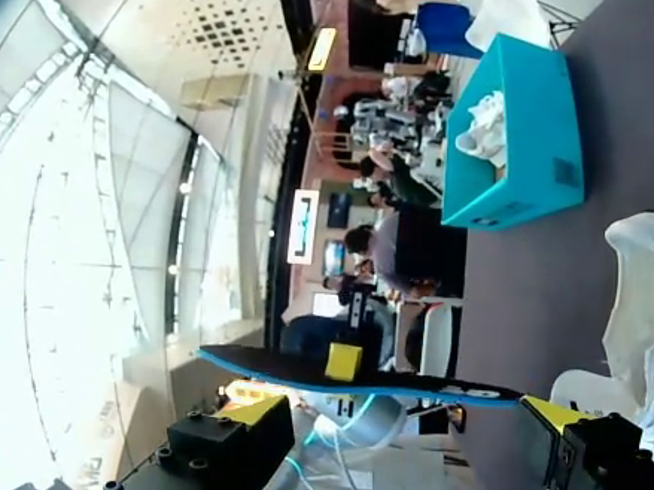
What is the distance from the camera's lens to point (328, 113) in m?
6.913

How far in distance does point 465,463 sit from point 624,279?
1.054 metres

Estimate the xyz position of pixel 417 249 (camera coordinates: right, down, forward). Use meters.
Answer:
(0.527, 0.022, 1.776)

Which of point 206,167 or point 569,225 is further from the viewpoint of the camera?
point 206,167

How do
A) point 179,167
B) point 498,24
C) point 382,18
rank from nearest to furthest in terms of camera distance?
point 498,24, point 382,18, point 179,167

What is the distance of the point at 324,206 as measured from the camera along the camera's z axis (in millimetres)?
7389

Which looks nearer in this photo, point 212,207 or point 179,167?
point 179,167

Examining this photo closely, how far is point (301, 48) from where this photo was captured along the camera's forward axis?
19.765ft

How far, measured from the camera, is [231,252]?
7090 millimetres

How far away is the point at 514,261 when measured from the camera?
1.906ft

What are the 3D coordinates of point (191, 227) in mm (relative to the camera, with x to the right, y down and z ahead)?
(-2851, -438, 6130)

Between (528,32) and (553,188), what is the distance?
4.540 ft

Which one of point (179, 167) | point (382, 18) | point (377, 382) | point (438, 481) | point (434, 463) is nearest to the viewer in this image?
point (377, 382)

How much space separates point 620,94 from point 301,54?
7217 mm

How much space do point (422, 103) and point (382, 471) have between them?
14.772 feet

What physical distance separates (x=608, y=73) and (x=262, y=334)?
26.475 feet

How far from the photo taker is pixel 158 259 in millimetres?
5343

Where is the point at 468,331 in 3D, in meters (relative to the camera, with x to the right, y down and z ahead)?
(0.411, 0.252, 0.827)

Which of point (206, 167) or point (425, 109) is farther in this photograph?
point (206, 167)

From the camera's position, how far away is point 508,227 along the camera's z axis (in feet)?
2.045

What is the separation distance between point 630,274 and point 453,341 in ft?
4.421

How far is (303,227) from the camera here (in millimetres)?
7509

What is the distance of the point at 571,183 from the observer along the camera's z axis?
349mm
